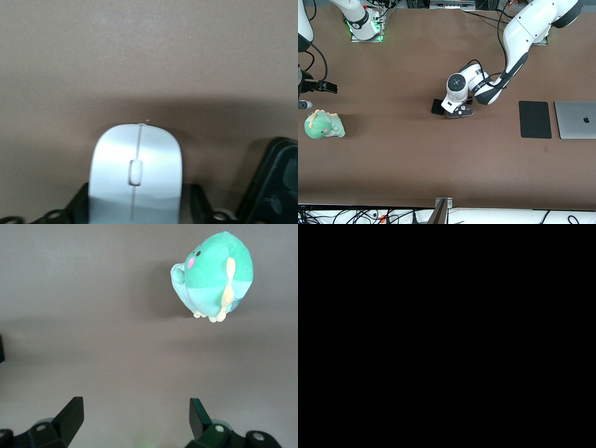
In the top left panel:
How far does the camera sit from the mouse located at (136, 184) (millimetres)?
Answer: Roughly 133 millimetres.
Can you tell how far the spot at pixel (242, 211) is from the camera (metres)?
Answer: Roughly 0.145 metres.
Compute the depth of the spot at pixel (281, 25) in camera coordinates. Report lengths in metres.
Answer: Roughly 0.123 metres.
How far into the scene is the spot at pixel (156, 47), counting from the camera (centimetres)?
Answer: Roughly 13.3 centimetres.
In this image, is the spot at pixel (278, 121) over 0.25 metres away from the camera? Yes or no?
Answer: No.
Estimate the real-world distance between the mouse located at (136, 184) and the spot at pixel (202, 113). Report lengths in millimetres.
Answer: Roughly 63 millimetres.
